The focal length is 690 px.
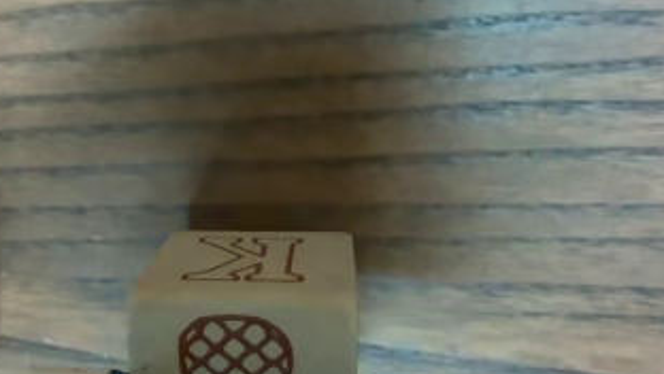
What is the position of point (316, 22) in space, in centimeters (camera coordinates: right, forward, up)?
(-0.3, 11.3, 2.7)

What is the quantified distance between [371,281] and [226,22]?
0.05 meters

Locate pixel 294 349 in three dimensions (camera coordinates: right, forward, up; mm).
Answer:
(-5, 89, -21)

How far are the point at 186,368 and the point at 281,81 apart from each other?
0.05 metres

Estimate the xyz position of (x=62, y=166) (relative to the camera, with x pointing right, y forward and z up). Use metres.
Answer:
(-0.048, 0.120, 0.004)

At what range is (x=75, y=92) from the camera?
0.383ft

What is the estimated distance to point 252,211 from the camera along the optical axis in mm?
120

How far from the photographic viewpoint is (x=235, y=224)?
121mm

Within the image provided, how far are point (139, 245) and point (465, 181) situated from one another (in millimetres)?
58

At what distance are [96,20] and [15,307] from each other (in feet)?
0.18

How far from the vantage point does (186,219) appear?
12.1cm

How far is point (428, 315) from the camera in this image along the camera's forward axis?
0.405 feet

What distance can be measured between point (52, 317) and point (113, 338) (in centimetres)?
1.2

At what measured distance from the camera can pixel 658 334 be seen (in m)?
0.12

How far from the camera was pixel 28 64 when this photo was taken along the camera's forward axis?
0.12 metres

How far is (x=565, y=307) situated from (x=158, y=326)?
71mm

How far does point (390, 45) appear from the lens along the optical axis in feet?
0.37

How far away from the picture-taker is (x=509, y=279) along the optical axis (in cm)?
12.1
